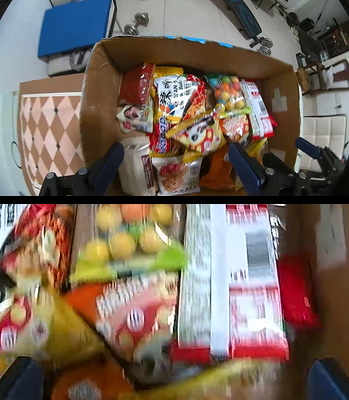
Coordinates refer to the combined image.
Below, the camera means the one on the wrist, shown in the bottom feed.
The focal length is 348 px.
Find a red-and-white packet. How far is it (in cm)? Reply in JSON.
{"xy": [227, 265], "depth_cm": 19.8}
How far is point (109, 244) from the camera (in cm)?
21.3
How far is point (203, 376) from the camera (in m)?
0.175
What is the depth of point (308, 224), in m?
0.213
